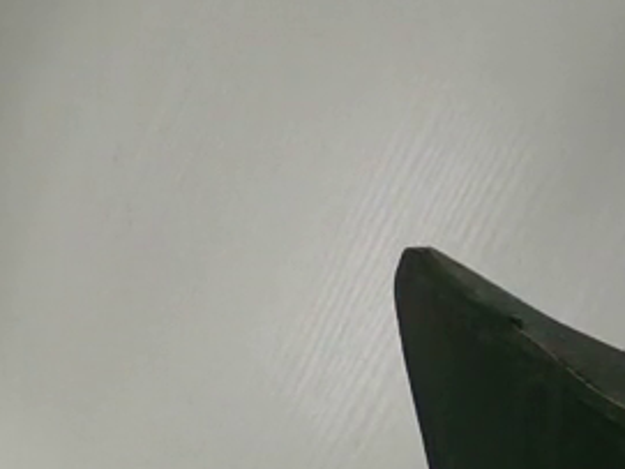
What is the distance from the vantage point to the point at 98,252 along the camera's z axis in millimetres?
466

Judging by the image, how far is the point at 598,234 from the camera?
306mm

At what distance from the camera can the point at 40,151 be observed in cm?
51.1

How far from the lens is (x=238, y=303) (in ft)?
1.309

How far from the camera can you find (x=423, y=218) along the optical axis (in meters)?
0.347

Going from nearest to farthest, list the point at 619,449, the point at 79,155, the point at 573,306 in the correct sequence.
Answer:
1. the point at 619,449
2. the point at 573,306
3. the point at 79,155

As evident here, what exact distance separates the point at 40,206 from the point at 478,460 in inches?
16.70

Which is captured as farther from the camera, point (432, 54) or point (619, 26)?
point (432, 54)

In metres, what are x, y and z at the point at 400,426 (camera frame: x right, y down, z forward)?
(0.030, 0.068, 0.342)

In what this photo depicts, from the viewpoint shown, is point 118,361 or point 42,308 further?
point 42,308

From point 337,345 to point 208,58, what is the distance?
0.509 ft

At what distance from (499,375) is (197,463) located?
0.310 m

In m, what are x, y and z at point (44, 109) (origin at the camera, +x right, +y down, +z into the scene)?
(-0.157, -0.073, 0.513)

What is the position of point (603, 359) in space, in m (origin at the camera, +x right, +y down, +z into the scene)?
(0.031, 0.013, 0.105)

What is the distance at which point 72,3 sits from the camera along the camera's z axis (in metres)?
0.511

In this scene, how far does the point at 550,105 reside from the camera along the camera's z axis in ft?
1.052

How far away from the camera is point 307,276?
37.7 centimetres

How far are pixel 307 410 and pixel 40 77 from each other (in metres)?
0.274

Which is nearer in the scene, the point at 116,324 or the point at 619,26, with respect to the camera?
the point at 619,26

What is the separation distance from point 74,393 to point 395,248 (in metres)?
0.203

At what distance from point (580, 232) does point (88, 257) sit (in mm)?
259

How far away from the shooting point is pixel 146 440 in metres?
0.424

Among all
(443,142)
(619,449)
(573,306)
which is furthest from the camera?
(443,142)
